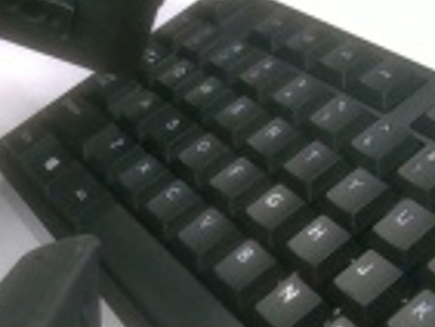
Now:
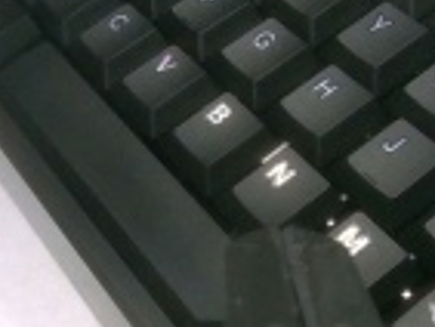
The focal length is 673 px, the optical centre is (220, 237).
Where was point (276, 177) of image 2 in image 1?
[285, 295]
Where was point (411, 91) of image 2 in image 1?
[377, 229]
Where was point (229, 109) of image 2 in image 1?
[252, 250]
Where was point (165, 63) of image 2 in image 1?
[206, 220]
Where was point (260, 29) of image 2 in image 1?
[272, 192]
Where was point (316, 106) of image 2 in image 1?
[311, 244]
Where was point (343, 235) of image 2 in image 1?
out of view
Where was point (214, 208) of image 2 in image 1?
[244, 320]
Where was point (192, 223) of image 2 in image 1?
out of view
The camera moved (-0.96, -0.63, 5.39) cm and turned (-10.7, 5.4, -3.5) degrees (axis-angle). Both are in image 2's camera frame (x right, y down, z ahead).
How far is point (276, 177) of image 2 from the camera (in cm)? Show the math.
Same point in image 1: (285, 295)
Lens distortion: small
Without the rotation = (285, 295) rotated by (10.7, -5.4, 3.5) degrees = (221, 171)
Parallax in x = 221 - 276 = -55 px
Pixels from centre = 221 - 220 = 1 px
Depth = (focal length * move right - pixels from centre * move ahead) / parallax = (673 * (-0.96) - 1 * 5.39) / (-55) = (-646.08 - 5.39) / (-55) = -651.47 / (-55) = 11.8 cm
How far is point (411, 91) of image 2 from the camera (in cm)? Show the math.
Same point in image 1: (377, 229)
Lens distortion: small
Without the rotation = (377, 229) rotated by (10.7, -5.4, 3.5) degrees = (318, 111)
Parallax in x = 318 - 411 = -93 px
Pixels from centre = 318 - 220 = 98 px
Depth = (focal length * move right - pixels from centre * move ahead) / parallax = (673 * (-0.96) - 98 * 5.39) / (-93) = (-646.08 - 528.22) / (-93) = -1174.3 / (-93) = 12.6 cm
